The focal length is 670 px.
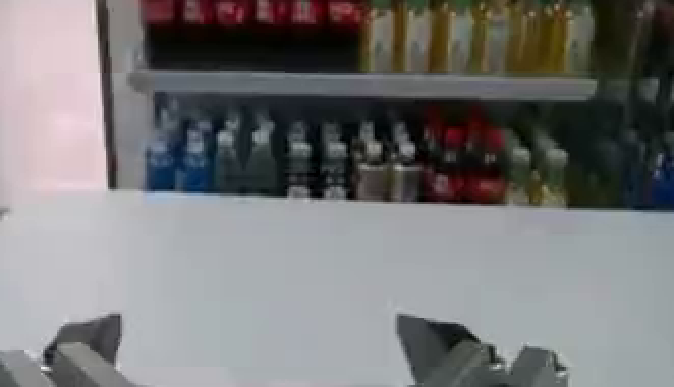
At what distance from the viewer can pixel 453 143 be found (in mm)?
1378

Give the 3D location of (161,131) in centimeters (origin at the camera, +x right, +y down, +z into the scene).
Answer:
(-37.8, -13.4, 140.7)

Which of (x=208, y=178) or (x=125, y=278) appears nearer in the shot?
(x=125, y=278)

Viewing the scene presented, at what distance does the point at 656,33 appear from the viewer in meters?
1.209

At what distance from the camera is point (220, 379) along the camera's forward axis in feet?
1.211

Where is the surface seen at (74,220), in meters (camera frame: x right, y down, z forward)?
(-0.217, 0.023, 0.529)

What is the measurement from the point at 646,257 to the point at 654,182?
970 mm

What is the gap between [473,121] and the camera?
1448mm

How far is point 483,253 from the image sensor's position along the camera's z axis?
0.529 m

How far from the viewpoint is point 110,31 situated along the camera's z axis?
3.913 ft

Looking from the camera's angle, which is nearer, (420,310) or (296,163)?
(420,310)

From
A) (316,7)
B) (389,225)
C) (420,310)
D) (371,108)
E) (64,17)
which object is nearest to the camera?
(420,310)

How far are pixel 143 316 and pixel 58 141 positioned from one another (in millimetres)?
1735

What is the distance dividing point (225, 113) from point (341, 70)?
0.333 meters

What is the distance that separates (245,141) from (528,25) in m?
0.582

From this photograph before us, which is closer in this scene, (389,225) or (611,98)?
(389,225)

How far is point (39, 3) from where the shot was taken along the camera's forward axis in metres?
1.799

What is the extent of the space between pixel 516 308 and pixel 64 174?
183.6 cm

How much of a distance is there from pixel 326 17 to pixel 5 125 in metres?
1.206

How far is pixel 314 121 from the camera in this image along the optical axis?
5.028ft

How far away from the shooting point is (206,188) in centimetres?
137.3

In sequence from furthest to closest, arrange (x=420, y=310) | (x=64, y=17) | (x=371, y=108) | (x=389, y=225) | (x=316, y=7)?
(x=64, y=17) → (x=371, y=108) → (x=316, y=7) → (x=389, y=225) → (x=420, y=310)

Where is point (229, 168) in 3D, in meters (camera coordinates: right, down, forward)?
(-0.221, -0.052, 1.351)
